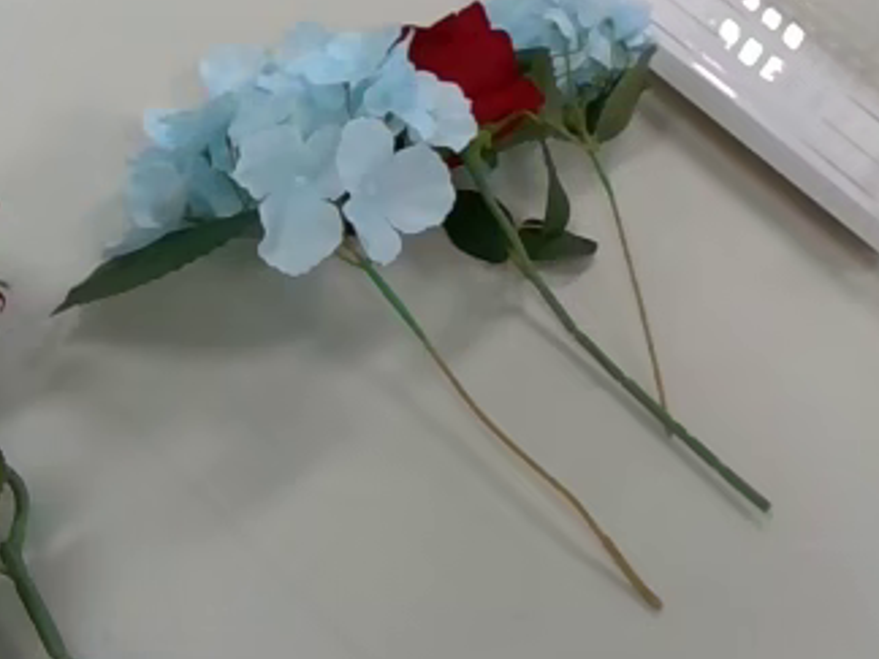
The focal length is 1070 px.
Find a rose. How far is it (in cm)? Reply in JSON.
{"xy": [489, 69], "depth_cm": 55.6}
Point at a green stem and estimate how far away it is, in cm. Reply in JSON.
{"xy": [709, 459], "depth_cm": 53.4}
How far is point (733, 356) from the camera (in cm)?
59.9
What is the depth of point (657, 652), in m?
0.45
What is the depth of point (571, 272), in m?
0.59
